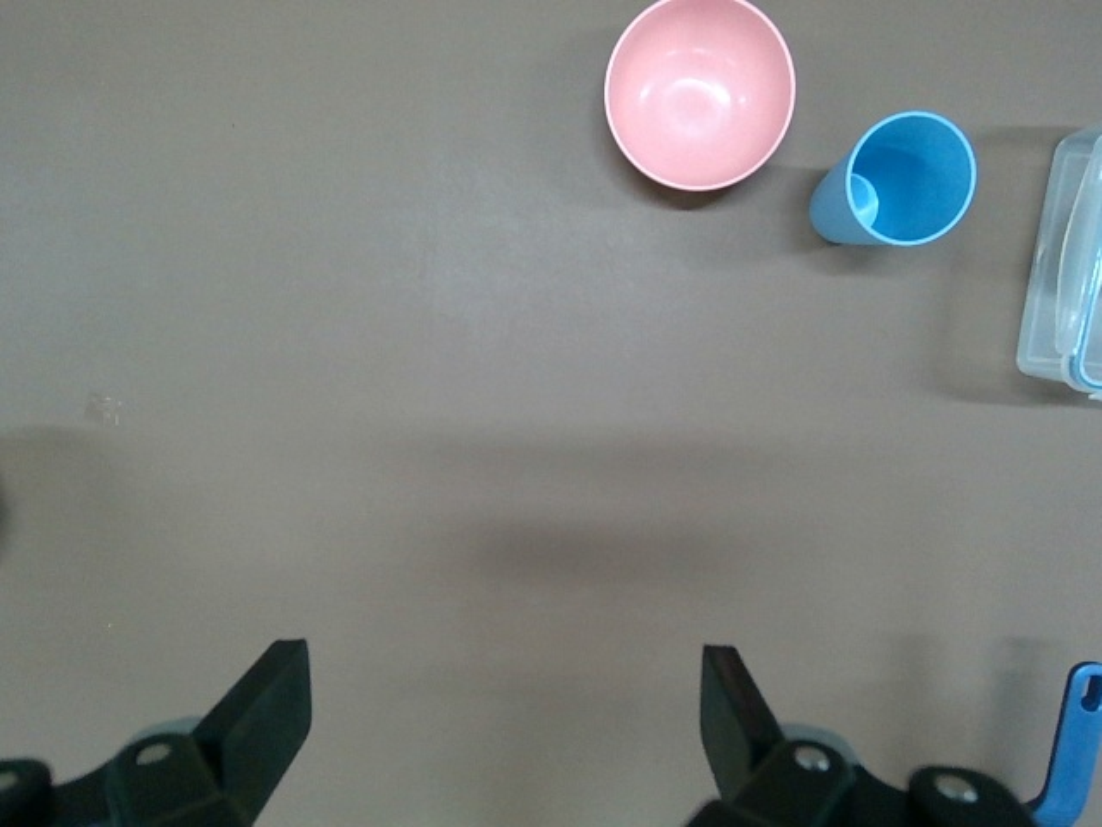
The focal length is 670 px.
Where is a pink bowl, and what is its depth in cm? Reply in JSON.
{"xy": [701, 76], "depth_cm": 50.5}
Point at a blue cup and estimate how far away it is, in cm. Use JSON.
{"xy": [901, 190], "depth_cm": 49.8}
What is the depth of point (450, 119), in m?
0.530
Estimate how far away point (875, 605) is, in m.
0.576
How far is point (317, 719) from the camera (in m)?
0.599
